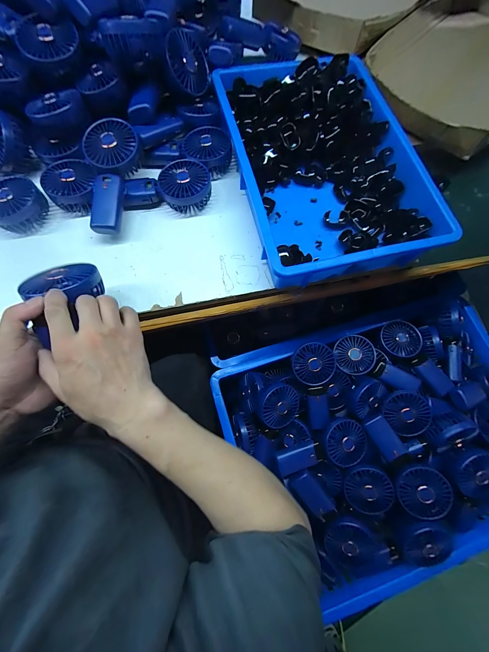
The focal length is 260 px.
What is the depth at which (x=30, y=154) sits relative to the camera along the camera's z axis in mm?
461

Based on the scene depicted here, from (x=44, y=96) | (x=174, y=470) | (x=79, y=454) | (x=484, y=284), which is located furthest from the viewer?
(x=484, y=284)

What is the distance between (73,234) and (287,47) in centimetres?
63.5

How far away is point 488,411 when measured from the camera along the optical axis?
0.561 m

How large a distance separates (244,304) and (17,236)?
397mm

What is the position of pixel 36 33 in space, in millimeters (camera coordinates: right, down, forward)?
(-314, -441, 398)

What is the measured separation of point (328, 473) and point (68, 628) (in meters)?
0.476

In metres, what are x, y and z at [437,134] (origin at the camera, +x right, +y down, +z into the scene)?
(0.379, -0.376, 0.520)

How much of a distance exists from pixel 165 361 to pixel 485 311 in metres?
1.779

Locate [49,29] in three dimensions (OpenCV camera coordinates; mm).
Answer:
(-291, -442, 394)

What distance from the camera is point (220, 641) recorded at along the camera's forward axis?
0.515 ft

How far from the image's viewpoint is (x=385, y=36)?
615 millimetres

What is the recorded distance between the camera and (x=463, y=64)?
72.5 centimetres

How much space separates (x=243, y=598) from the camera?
0.184 meters

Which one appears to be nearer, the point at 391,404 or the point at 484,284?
the point at 391,404

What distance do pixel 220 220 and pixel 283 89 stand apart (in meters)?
0.273

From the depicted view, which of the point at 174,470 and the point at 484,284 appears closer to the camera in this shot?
the point at 174,470

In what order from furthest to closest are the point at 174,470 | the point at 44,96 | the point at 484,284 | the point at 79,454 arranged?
the point at 484,284
the point at 44,96
the point at 79,454
the point at 174,470

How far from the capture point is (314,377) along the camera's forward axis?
536 millimetres

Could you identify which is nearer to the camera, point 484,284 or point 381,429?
point 381,429

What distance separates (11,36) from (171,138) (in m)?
0.261

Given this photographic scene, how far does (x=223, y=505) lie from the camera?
258 millimetres

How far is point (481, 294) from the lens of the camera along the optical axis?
58.62 inches
